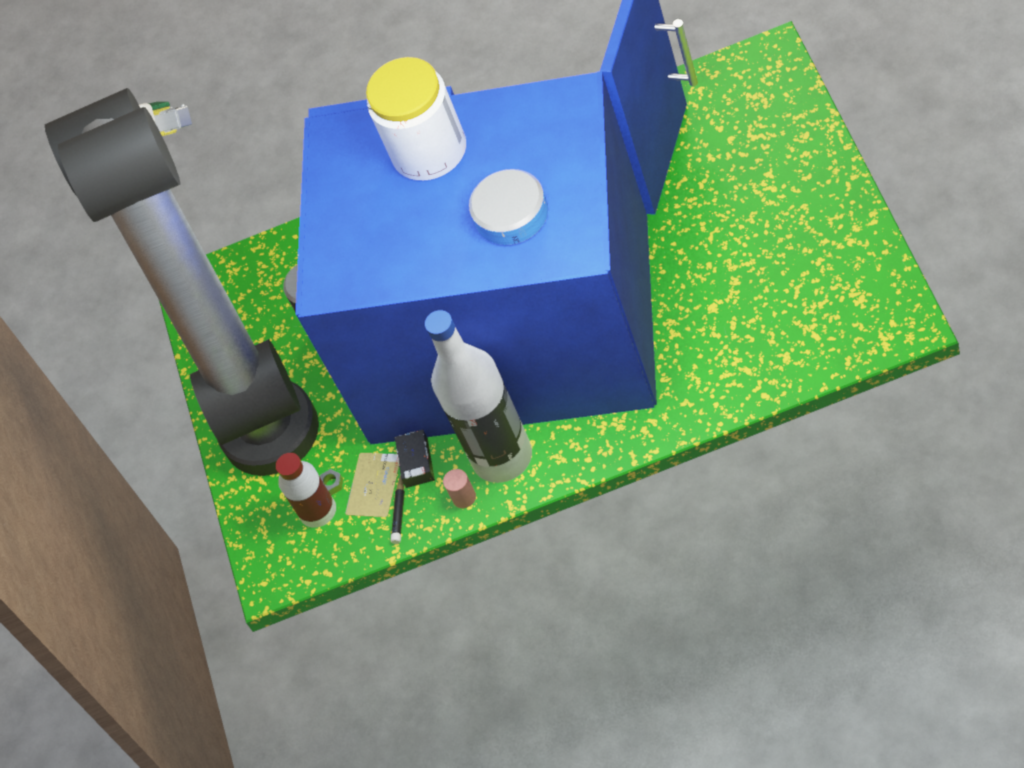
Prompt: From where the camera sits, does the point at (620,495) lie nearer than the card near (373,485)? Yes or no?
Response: No

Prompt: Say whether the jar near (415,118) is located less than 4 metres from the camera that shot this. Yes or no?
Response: Yes

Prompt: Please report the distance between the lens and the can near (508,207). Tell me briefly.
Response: 2.58 metres or so.

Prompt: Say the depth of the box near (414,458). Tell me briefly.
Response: 2.80 metres.

